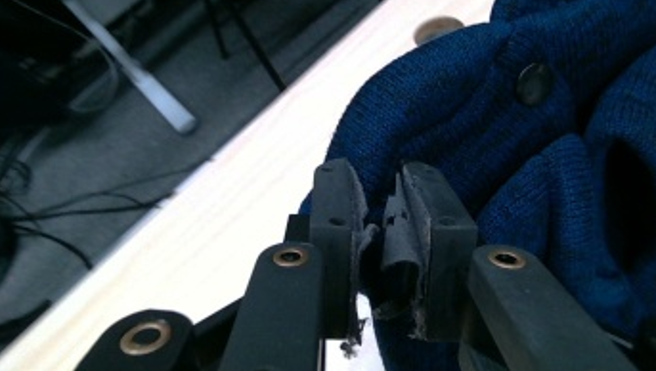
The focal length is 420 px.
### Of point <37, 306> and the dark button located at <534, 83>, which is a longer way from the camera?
Point <37, 306>

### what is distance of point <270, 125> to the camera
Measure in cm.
Approx. 40.7 cm

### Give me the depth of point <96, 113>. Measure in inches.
Approx. 63.4 in

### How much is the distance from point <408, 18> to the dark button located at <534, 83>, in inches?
Approx. 13.8 in

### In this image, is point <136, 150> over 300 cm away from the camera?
No

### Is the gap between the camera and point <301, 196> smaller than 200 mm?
No

